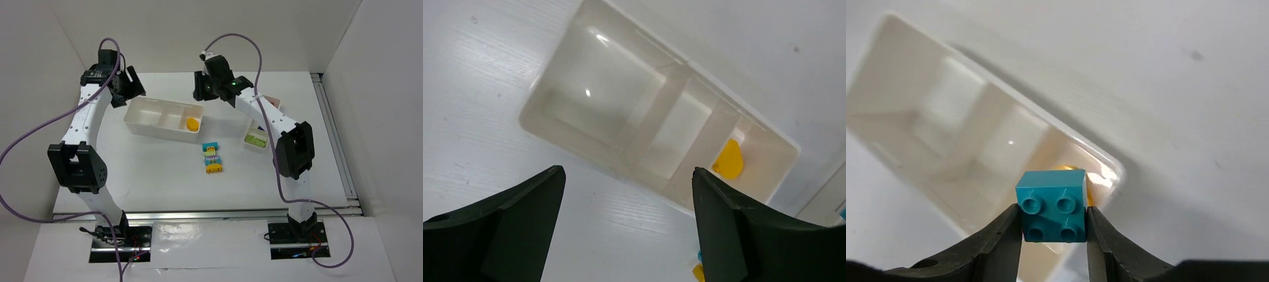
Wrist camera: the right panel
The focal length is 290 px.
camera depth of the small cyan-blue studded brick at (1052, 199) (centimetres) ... 13.2
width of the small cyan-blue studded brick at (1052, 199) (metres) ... 0.031
